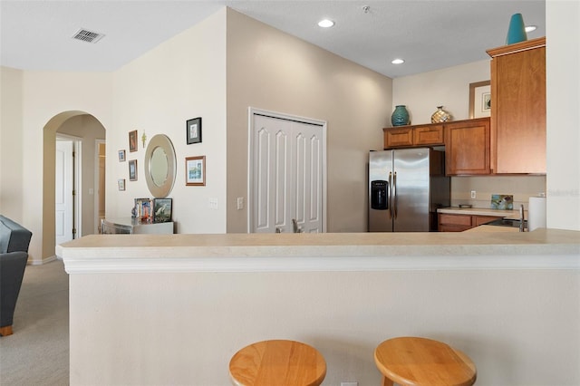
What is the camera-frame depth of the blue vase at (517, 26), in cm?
228.3
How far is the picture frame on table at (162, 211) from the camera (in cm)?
390.6
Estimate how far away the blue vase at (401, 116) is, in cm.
517.6
